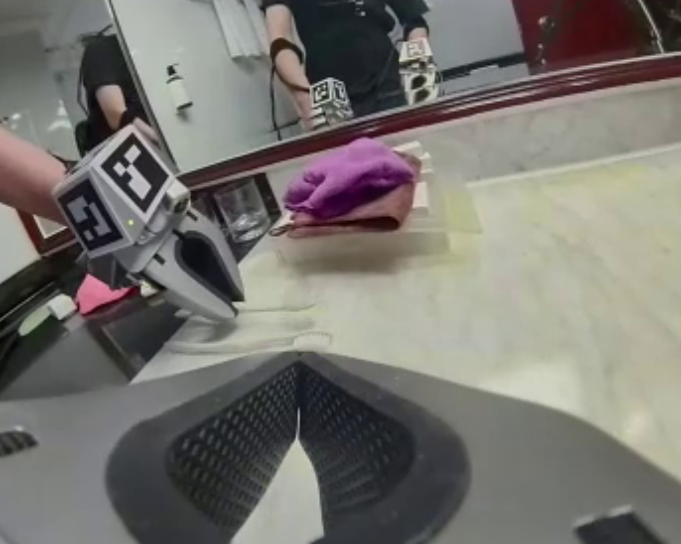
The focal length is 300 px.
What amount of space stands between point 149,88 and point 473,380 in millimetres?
1122

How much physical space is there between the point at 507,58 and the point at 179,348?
8.908 ft

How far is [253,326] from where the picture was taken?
0.306m

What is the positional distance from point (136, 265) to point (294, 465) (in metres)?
0.188

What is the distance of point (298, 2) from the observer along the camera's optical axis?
73.8 centimetres

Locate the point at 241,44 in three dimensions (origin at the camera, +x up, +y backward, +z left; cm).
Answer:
(107.5, -109.9, 46.3)

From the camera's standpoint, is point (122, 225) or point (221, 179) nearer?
point (122, 225)

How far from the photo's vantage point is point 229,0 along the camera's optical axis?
1.007 metres

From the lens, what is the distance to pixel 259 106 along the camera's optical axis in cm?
133.1

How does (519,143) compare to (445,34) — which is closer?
(519,143)

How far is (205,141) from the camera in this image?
1.007 m

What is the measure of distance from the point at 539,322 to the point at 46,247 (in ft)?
2.880

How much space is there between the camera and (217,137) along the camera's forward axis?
3.503ft

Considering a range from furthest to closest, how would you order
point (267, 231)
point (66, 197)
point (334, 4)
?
point (334, 4) > point (267, 231) > point (66, 197)

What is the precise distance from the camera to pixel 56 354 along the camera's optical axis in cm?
33.4

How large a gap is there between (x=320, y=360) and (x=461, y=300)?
0.596 feet

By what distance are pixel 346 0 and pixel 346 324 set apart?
1.022m

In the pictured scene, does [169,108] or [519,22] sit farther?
[519,22]

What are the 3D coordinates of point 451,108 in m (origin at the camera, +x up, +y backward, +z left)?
(0.221, -0.367, -0.163)

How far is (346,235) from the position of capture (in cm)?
30.5

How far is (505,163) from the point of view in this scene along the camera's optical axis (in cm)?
39.4

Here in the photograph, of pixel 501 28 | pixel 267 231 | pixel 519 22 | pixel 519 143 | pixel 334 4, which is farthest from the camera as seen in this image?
pixel 501 28

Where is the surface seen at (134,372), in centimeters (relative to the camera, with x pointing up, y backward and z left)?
(-11.9, -28.0, 21.5)
